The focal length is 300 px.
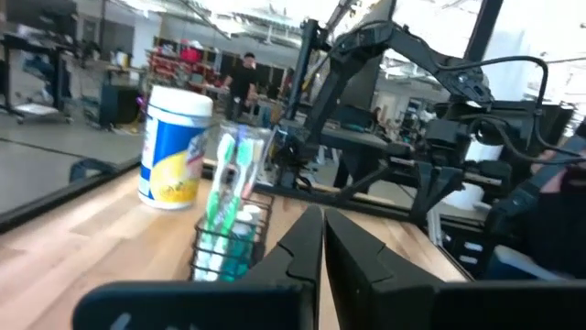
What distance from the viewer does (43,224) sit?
42.7 centimetres

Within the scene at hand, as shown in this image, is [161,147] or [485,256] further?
[485,256]

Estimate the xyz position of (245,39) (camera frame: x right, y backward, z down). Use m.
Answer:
(-0.733, -4.349, -1.888)

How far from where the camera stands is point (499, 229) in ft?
2.557

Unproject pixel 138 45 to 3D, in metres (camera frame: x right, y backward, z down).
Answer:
(-2.172, -4.071, -1.701)

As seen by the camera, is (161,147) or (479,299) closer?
(479,299)

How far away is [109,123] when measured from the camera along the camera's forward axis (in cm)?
341.7

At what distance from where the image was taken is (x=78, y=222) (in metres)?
0.449

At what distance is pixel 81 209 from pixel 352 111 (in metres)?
1.048

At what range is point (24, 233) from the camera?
1.309 feet

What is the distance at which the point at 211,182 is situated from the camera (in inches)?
28.82

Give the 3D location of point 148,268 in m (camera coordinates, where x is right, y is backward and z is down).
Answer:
(-0.194, -0.390, 0.132)

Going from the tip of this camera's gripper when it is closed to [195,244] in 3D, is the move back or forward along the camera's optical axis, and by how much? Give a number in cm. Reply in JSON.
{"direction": "forward", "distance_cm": 22.6}

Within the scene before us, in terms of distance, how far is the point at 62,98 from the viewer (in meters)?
3.500

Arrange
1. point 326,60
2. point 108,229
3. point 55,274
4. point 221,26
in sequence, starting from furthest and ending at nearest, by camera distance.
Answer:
point 221,26, point 326,60, point 108,229, point 55,274

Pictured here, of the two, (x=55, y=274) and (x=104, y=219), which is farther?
(x=104, y=219)

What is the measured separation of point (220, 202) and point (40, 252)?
0.247 meters

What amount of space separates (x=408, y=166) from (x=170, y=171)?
0.421 meters

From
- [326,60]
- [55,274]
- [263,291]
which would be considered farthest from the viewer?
[326,60]

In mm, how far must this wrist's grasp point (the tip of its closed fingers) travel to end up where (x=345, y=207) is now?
688

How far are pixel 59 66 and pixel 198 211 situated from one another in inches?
161.92

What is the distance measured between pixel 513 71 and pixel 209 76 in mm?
3643

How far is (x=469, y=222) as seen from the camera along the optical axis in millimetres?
814

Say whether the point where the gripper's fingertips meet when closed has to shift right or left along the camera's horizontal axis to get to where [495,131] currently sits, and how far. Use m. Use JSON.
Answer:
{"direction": "right", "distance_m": 0.303}

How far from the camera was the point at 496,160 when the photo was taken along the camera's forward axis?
17.41 inches

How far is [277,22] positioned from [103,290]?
15.602ft

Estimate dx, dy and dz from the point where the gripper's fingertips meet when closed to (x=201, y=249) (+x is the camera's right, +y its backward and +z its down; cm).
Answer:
(-11.6, -22.6, 7.3)
